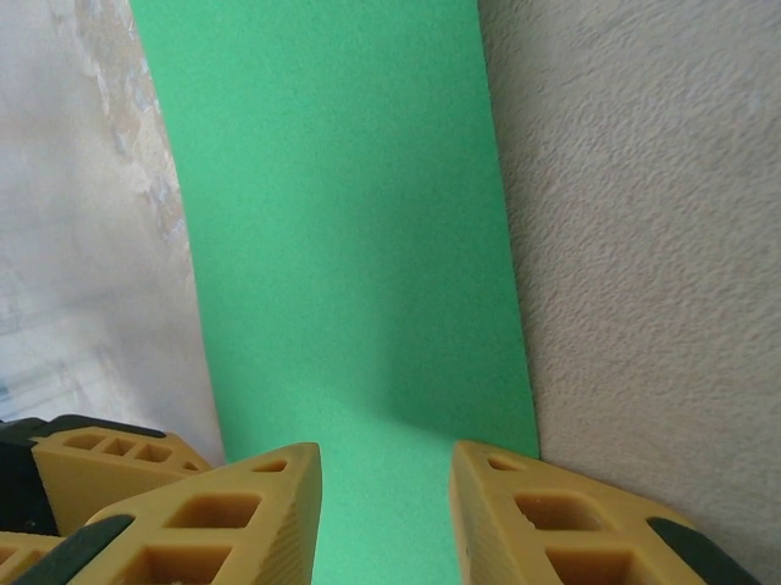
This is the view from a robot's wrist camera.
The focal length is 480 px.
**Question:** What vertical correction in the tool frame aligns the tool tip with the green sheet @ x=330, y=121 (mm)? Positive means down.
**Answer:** -61

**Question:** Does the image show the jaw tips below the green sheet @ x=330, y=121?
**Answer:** yes

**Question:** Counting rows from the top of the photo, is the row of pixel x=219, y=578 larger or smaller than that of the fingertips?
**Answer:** larger

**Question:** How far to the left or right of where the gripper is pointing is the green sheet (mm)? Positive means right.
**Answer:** -11

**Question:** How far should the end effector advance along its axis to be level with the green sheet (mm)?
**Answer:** 23

